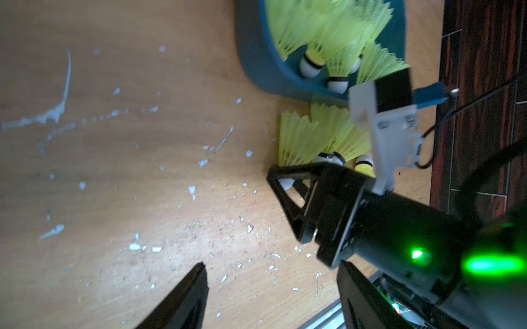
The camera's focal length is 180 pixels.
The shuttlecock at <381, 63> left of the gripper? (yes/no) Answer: no
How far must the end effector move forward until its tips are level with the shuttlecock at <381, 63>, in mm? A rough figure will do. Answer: approx. 205 mm
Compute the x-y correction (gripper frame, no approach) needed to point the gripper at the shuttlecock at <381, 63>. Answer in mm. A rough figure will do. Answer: right by 146 mm, up by 91 mm
